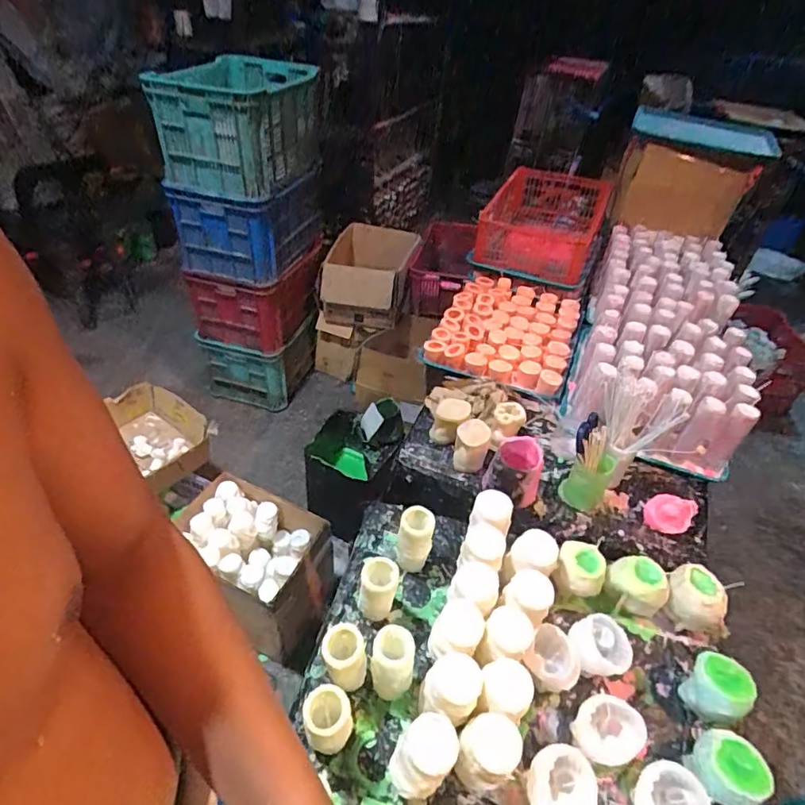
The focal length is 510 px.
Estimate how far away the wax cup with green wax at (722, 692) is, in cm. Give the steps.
Edge pixels: (690, 672), (752, 709)
Real size ≈ 9.5 cm
Size in the image = √((752 − 690)² + (709 − 672)²) = 72 px
Depth = focal length × real size ÷ size in the image = 510 × 9.5 ÷ 72 = 67.3 cm
